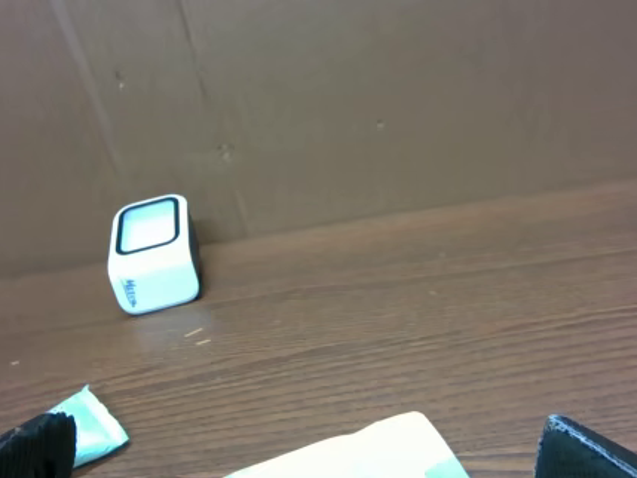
The packet near 100,432: still ahead of the fingertips after they advance 34 centimetres in the direction they face?
Answer: No
which way to nudge the arm for the packet near 100,432, left or right
Answer in a sentence.
Answer: The answer is left.
